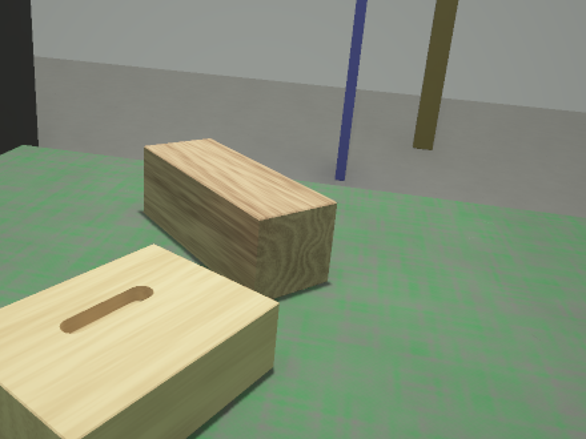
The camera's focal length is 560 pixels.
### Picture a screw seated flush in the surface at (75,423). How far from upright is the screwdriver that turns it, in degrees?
0

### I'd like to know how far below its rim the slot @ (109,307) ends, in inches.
0.3

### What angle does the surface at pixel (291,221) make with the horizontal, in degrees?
90

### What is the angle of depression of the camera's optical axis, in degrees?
23

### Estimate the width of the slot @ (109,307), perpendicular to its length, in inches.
0.4

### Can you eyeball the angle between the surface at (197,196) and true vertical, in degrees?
0

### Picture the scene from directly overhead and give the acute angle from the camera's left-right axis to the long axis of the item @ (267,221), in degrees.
51

